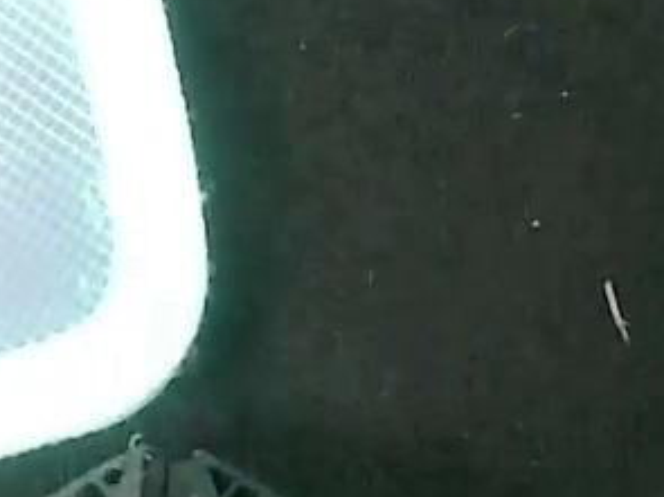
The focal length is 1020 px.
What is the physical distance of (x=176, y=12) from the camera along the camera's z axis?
149 millimetres

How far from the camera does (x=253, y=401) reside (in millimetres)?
141

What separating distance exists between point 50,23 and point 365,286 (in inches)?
2.19

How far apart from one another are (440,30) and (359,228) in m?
0.031

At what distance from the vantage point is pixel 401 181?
0.149m

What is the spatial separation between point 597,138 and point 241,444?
0.068m

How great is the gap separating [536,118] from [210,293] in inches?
2.11

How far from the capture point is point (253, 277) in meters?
0.144

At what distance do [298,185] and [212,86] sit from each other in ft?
0.061

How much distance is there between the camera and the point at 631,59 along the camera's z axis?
0.157m

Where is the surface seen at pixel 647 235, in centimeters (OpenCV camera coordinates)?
(4.5, -0.2, 15.4)

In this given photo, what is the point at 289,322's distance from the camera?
144 millimetres

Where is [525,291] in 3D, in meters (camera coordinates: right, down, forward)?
(0.028, 0.006, 0.149)

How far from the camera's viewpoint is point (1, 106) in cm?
13.4

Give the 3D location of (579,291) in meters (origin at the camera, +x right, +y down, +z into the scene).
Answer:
(0.035, 0.006, 0.151)

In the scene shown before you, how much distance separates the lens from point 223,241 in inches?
5.69

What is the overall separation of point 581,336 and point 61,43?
83 millimetres

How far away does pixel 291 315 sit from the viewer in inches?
5.66
